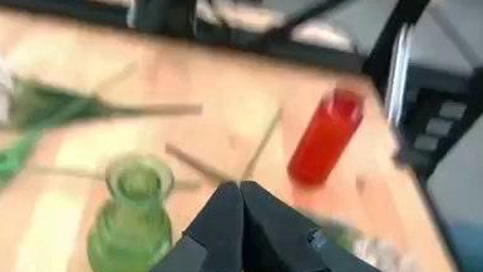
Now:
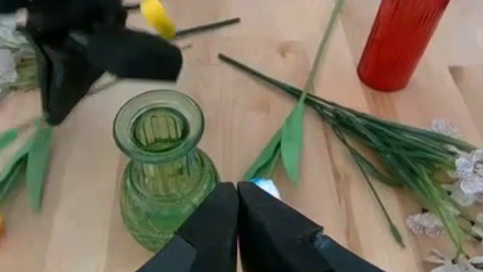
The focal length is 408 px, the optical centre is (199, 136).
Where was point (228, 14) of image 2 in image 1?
[195, 100]
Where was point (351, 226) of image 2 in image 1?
out of view
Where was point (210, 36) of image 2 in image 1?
[175, 116]
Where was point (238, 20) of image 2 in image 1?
[202, 106]
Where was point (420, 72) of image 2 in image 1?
[334, 177]
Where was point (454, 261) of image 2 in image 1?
out of view
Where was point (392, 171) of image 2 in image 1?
hidden
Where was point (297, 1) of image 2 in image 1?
[249, 104]
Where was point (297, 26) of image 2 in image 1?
[246, 123]
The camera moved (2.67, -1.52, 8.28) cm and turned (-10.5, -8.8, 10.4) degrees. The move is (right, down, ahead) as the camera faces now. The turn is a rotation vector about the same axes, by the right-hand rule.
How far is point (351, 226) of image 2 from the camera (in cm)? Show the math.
Match in image 1: out of view, so can't triangulate
Depth ≈ 32.3 cm
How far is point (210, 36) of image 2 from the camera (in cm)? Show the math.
Match in image 1: (175, 116)
Lens distortion: small
With the camera's turn undone = (175, 116) rotated by (10.5, 8.8, -10.4) degrees = (228, 39)
Shift in x = 228 - 210 = 18 px
Pixels from centre = 228 - 199 = 29 px
Depth = (focal length × move right - pixels from centre × move ahead) / shift = (408 × 2.67 - 29 × 8.28) / 18 = (1089.36 - 240.12) / 18 = 849.24 / 18 = 47.2 cm
